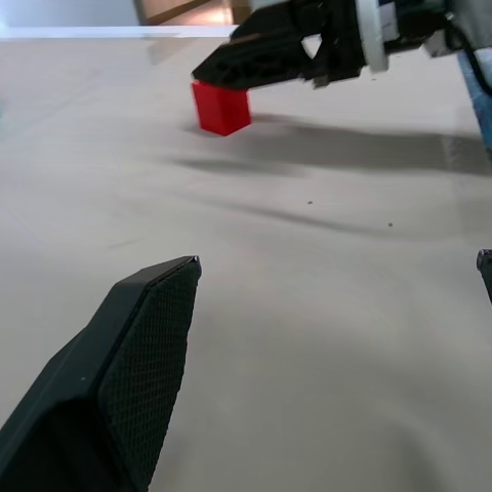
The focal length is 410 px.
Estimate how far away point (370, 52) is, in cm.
22.5
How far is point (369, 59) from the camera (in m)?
0.229
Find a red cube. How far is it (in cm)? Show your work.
Location: (221, 108)
Endpoints: (196, 110), (248, 103)
Span in pixels = sqrt((248 - 196)^2 + (110 - 103)^2) = 52 px
True span ≈ 4.0 cm
Distance = focal length * true span / span in pixels = 410 * 4.0 / 52 = 31.5 cm
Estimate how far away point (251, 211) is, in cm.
22.3
